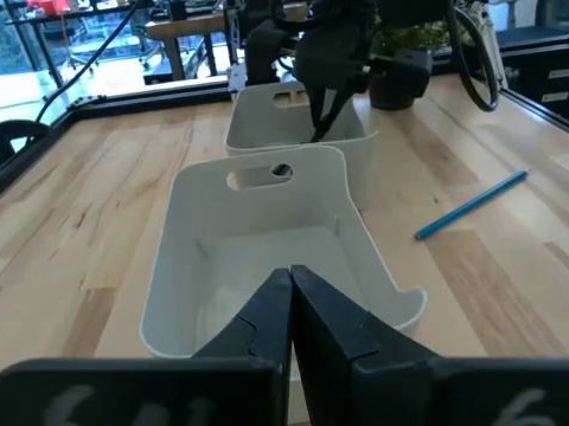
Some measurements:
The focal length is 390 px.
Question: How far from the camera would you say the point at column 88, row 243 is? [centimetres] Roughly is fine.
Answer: 38 cm

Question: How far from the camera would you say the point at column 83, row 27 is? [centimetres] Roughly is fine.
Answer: 368 cm

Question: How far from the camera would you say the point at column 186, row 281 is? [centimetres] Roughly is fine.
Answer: 28 cm

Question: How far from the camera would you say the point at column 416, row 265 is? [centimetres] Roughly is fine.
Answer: 32 cm

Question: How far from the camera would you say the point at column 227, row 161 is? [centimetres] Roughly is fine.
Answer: 32 cm

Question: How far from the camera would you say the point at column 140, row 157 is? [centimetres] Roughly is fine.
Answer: 54 cm

